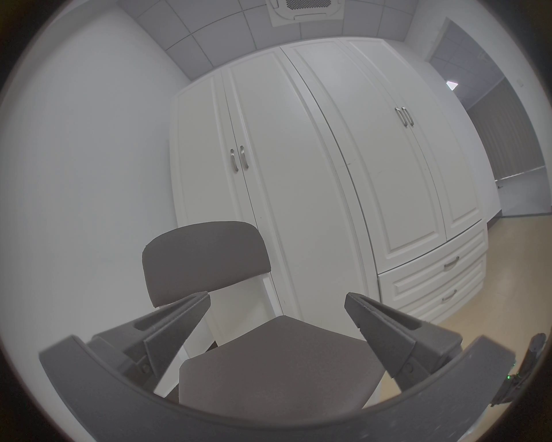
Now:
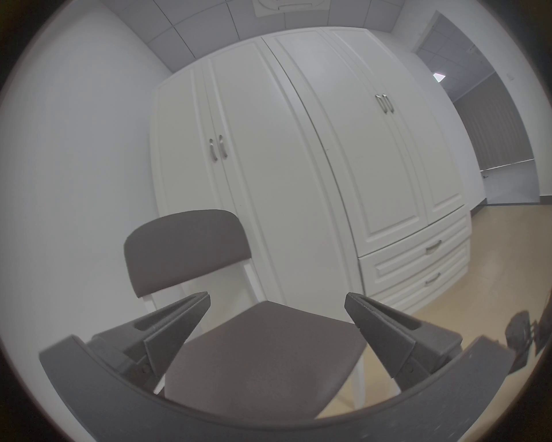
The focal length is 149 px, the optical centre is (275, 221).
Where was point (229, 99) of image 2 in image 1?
[250, 110]
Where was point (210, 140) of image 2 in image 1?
[231, 150]
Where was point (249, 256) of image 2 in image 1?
[268, 270]
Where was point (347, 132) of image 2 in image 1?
[369, 146]
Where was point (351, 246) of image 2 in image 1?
[371, 262]
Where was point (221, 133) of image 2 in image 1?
[242, 143]
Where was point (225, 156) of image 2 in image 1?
[246, 167]
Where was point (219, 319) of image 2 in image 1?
[231, 330]
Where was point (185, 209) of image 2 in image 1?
[203, 219]
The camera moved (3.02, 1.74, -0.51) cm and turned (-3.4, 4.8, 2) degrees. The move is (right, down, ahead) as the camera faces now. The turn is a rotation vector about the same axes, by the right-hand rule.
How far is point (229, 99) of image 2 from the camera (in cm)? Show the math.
In image 1: (250, 110)
Lens distortion: too large to triangulate
Estimated depth ≈ 55.4 cm
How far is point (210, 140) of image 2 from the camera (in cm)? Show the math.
In image 1: (231, 150)
Lens distortion: too large to triangulate
Estimated depth ≈ 56.4 cm
